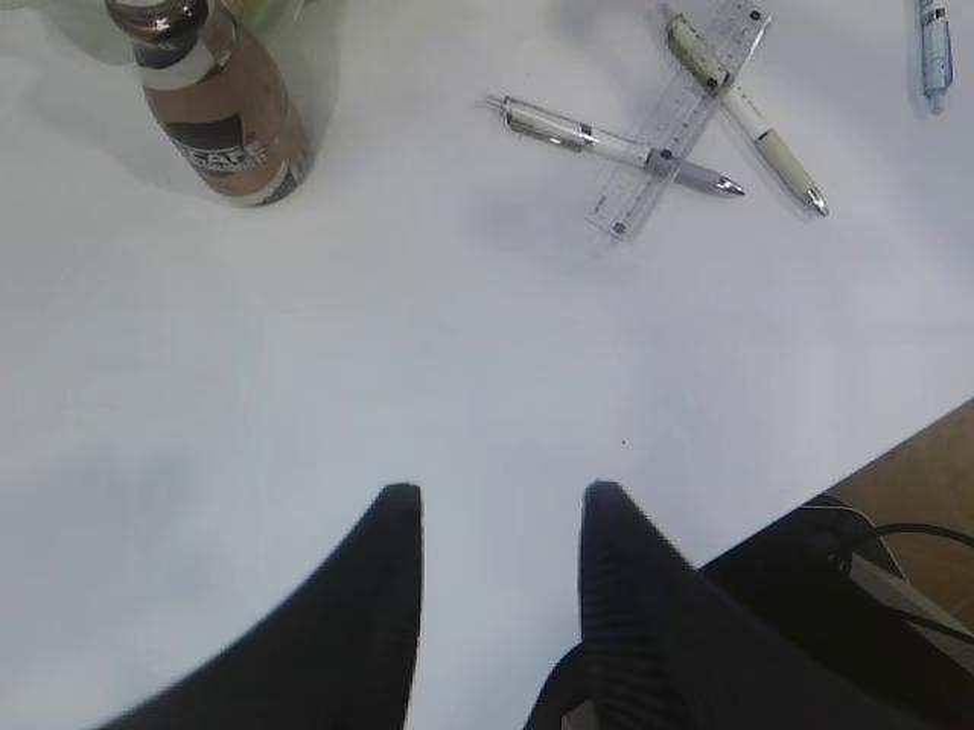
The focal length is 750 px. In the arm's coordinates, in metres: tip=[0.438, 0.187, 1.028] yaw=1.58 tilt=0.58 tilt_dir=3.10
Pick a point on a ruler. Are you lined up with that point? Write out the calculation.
Ruler: pixel (627, 196)
Where the gripper would land: (474, 513)
Error right in the picture ≈ 0.081 m
Error up in the picture ≈ 0.168 m
Picture right, in the arm's axes = (cos(yaw), sin(yaw)) = (cos(1.58), sin(1.58)) = (-0.009, 1.000)
Picture up, in the arm's axes = (-sin(yaw), cos(yaw)) = (-1.000, -0.009)
Move = error right × picture right + error up × picture up = 0.081 × (-0.009, 1.000) + 0.168 × (-1.000, -0.009) = (-0.169, 0.079) m
New position = tip + move = (0.438, 0.187) + (-0.169, 0.079) = (0.269, 0.266) m
Distance to move = √((-0.169)² + 0.079²) = 0.187 m
Lined up (within 0.02 m)? 0.187 ≥ 0.02, so no
